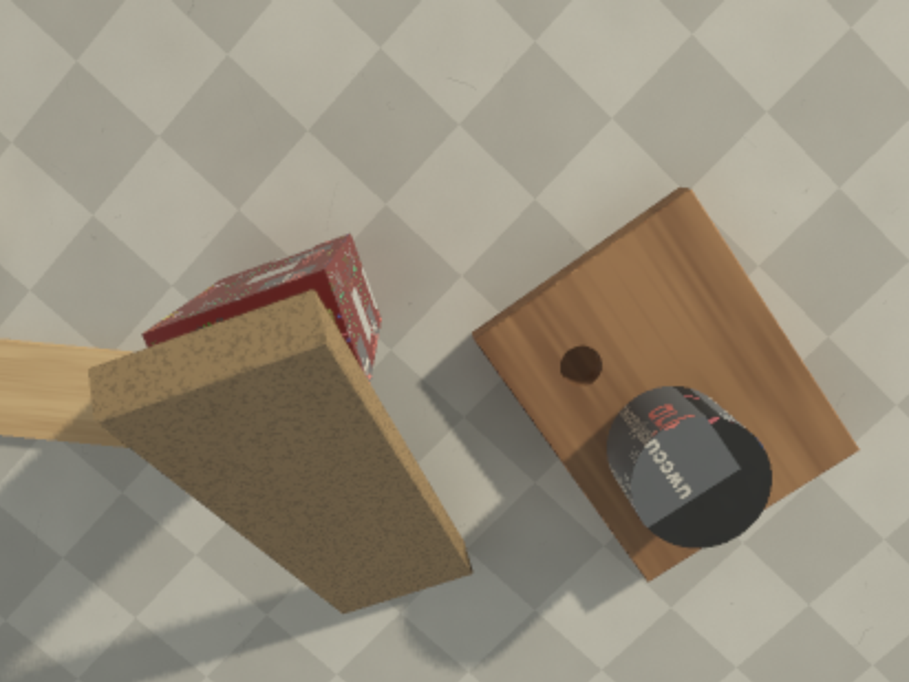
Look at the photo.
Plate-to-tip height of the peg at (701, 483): 3.8 cm
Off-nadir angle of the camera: 11 deg
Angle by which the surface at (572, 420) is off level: 0 deg
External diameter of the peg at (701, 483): 4.1 cm
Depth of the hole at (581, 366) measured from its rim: 1.1 cm
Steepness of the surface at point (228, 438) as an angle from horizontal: 50 deg
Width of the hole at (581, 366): 1.4 cm
